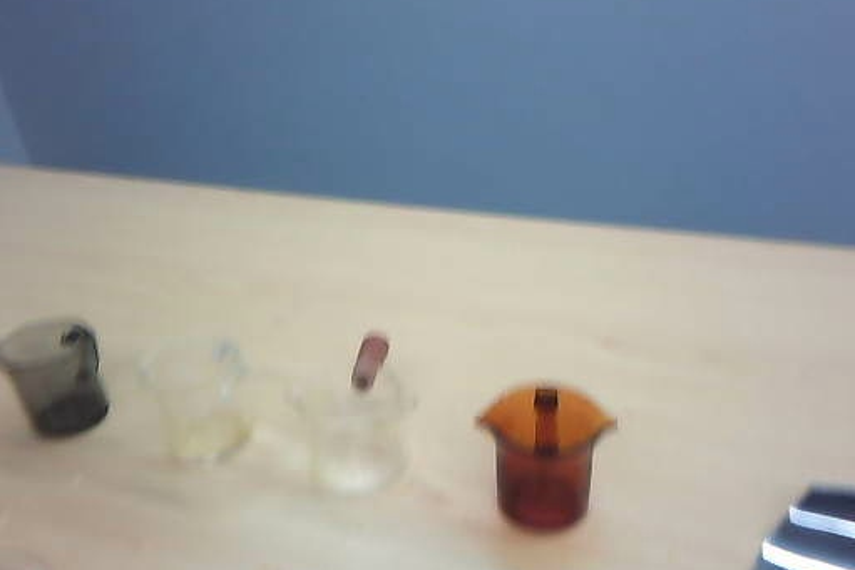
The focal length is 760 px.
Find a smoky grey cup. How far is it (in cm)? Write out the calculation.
Pixel: (56, 380)
Edge pixels: (38, 322), (60, 437)
Apparent size = sqrt((60 - 38)^2 + (437 - 322)^2) = 117 px
Physical size: about 8.0 cm
Depth = focal length * physical size / apparent size = 760 * 8.0 / 117 = 52.0 cm
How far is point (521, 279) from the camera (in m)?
0.633
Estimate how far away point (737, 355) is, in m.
0.524
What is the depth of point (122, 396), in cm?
53.9
